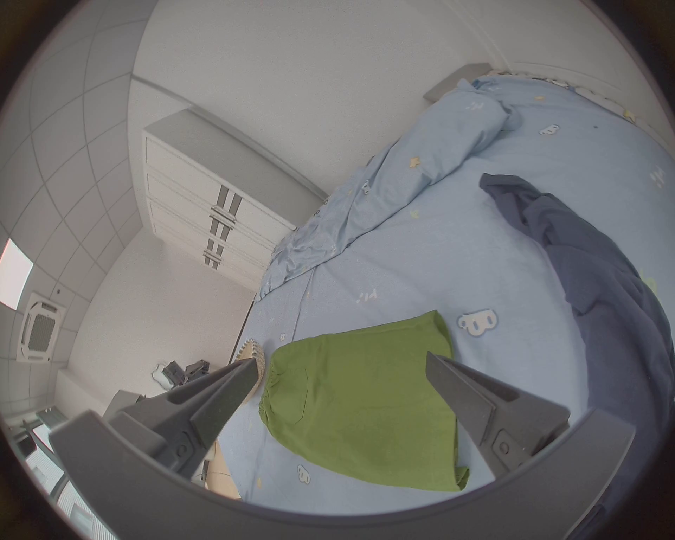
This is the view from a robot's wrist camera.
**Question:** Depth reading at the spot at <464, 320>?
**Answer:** The range from the camera to the spot at <464, 320> is 8.2 in.

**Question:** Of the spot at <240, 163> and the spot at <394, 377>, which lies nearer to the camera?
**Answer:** Between the spot at <240, 163> and the spot at <394, 377>, the lens is nearest to the spot at <394, 377>.

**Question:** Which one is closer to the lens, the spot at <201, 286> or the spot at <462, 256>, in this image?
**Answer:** The spot at <201, 286> and the spot at <462, 256> differ in depth, and the closer of them is the spot at <462, 256>.

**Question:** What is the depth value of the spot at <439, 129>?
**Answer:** In camera coordinates, the spot at <439, 129> has a depth of 14.0 in.

